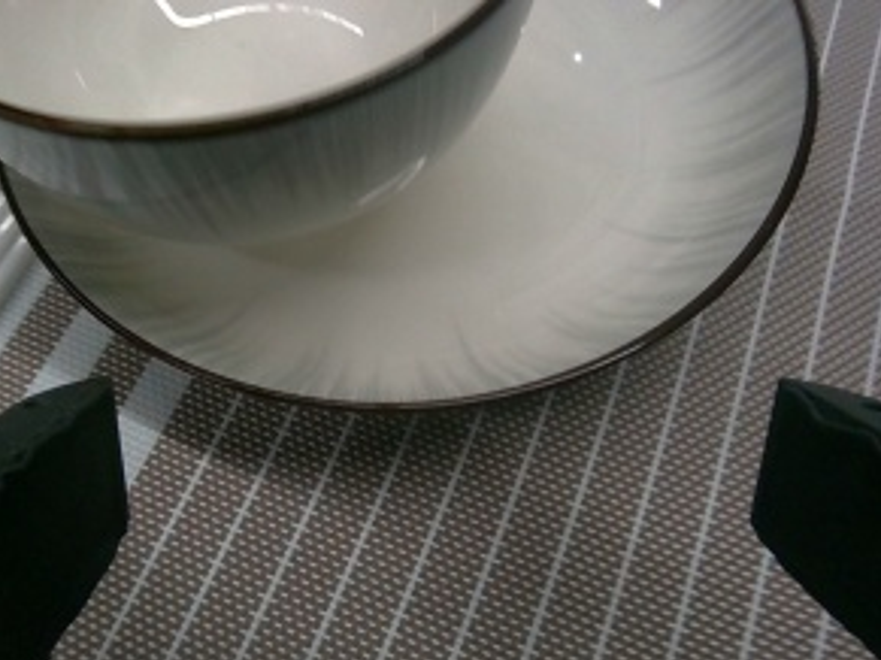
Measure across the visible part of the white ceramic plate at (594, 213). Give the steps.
True size ≈ 14.3 cm
Edge pixels: (114, 325), (811, 111)
Apparent size = √((811 − 114)² + (325 − 111)²) = 729 px
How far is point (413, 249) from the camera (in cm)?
15.5
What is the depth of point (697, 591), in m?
0.130
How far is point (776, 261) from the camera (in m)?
0.156
